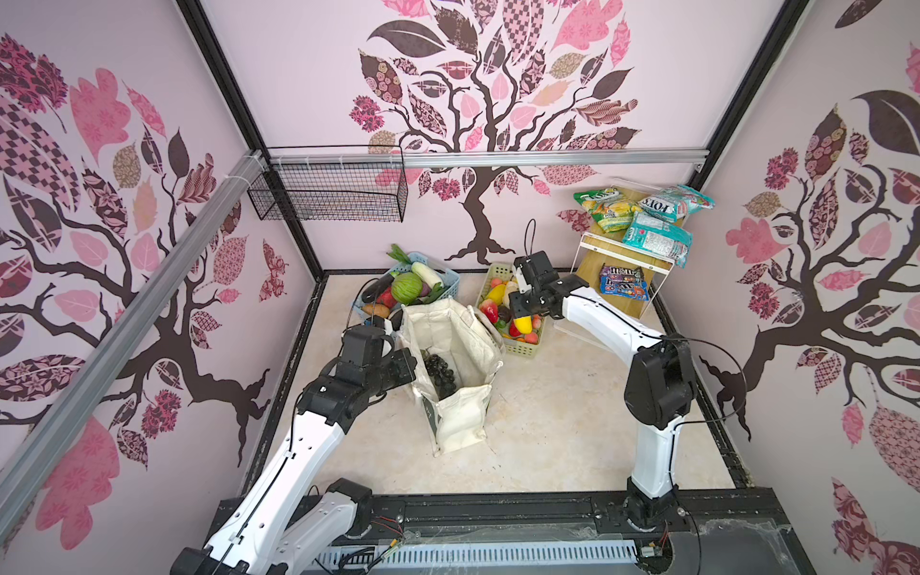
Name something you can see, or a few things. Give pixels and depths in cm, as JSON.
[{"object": "dark purple eggplant", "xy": [369, 295], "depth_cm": 104.6}, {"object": "yellow banana", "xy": [496, 294], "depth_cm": 110.3}, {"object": "white daikon radish", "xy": [431, 277], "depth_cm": 114.4}, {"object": "green cabbage", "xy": [407, 286], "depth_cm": 103.7}]
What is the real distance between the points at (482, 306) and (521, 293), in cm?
19.6
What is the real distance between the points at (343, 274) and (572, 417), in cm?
89.1
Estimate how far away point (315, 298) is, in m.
1.217
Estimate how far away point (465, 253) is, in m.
1.230
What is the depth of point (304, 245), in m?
1.129
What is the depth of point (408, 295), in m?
1.042
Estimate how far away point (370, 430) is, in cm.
88.9
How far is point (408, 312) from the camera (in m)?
0.826
